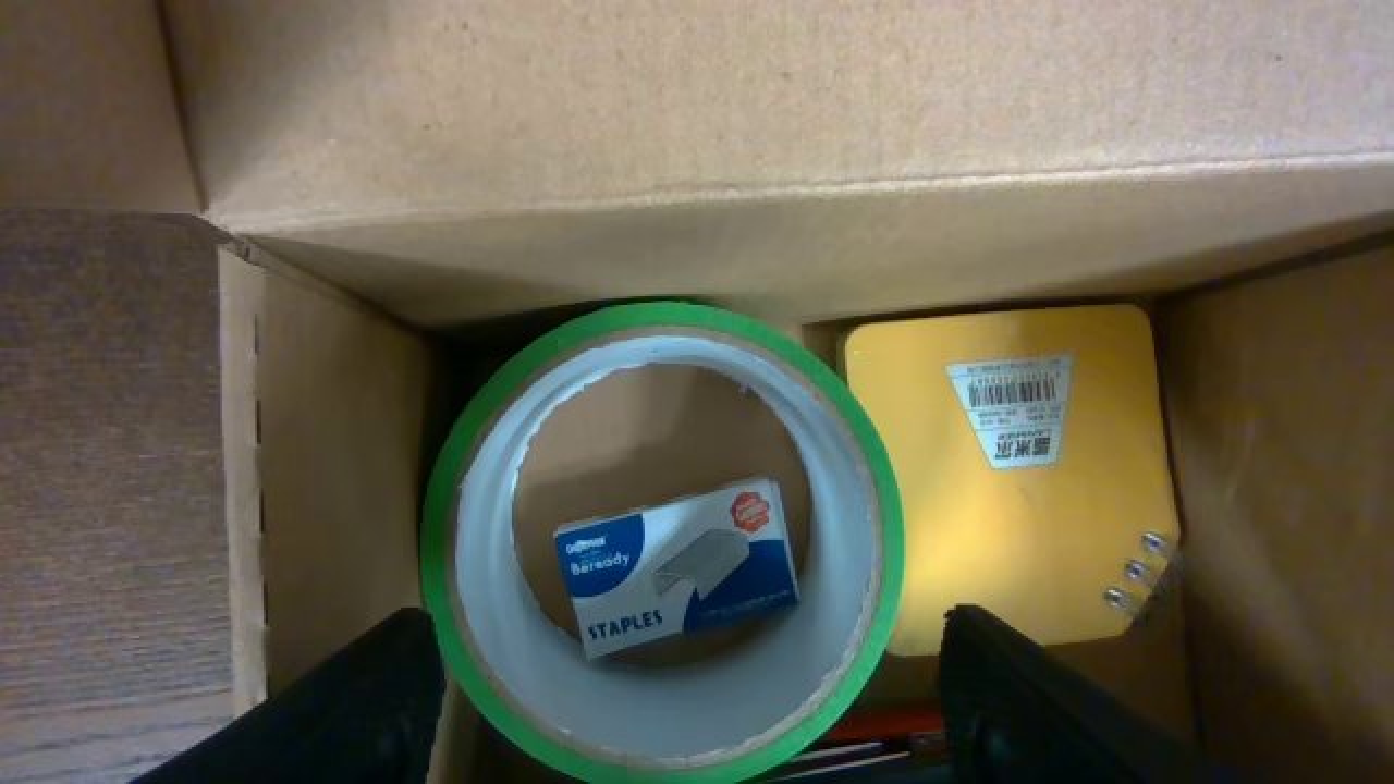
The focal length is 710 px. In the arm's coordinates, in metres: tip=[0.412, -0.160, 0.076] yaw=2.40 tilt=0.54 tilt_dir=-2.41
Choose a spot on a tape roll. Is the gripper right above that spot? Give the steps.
Tape roll: pixel (700, 721)
Going straight down, the gripper lands at: (675, 564)
Offset right in the picture ≈ 0.004 m
Offset up in the picture ≈ -0.026 m
Picture right, in the arm's axes = (cos(yaw), sin(yaw)) = (cos(2.40), sin(2.40)) = (-0.737, 0.675)
Picture up, in the arm's axes = (-sin(yaw), cos(yaw)) = (-0.675, -0.737)
Move = offset right * picture right + offset up * picture up = 0.004 * (-0.737, 0.675) + (-0.026) * (-0.675, -0.737) = (0.015, 0.022) m
Target = tip + move = (0.412, -0.160) + (0.015, 0.022) = (0.427, -0.138) m
Length of the move = sqrt(0.015^2 + 0.022^2) = 0.027 m
Lined up (within 0.02 m)? 0.027 >= 0.02, so no
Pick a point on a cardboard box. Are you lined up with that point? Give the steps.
Cardboard box: pixel (815, 162)
Going straight down, the gripper lands at: (675, 564)
Offset right in the picture ≈ 0.013 m
Offset up in the picture ≈ 0.061 m
Picture right, in the arm's axes = (cos(yaw), sin(yaw)) = (cos(2.40), sin(2.40)) = (-0.737, 0.675)
Picture up, in the arm's axes = (-sin(yaw), cos(yaw)) = (-0.675, -0.737)
Move = offset right * picture right + offset up * picture up = 0.013 * (-0.737, 0.675) + 0.061 * (-0.675, -0.737) = (-0.051, -0.036) m
Target = tip + move = (0.412, -0.160) + (-0.051, -0.036) = (0.361, -0.196) m
Length of the move = sqrt((-0.051)^2 + (-0.036)^2) = 0.062 m
Lined up (within 0.02 m)? 0.062 >= 0.02, so no
